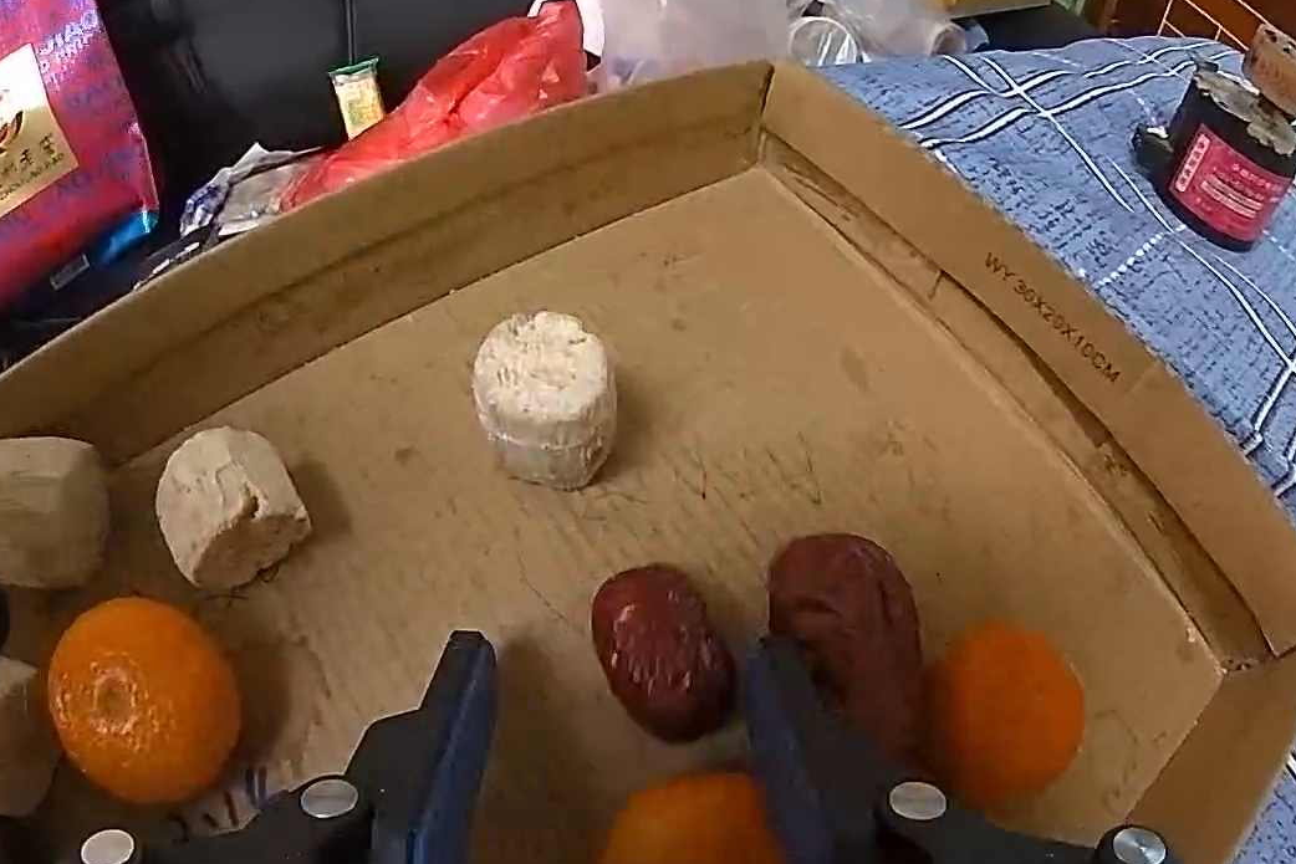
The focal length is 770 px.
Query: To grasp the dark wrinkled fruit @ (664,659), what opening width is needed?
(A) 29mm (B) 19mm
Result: (B)
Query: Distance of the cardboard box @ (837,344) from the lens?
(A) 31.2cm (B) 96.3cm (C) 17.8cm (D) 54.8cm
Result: (C)
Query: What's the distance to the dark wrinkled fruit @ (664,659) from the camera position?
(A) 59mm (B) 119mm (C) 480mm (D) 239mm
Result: (B)
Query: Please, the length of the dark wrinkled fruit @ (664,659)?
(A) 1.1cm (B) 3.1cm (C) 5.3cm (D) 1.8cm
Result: (B)
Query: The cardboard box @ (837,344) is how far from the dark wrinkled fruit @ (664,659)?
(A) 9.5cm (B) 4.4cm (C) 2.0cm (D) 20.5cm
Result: (A)
